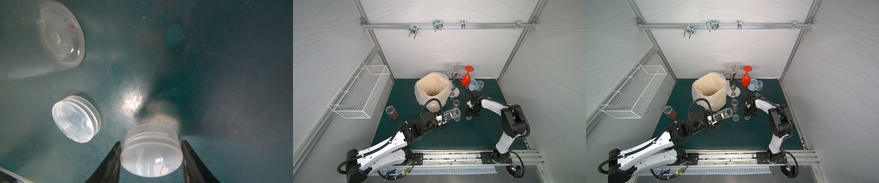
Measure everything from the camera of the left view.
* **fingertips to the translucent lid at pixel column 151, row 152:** 20 mm
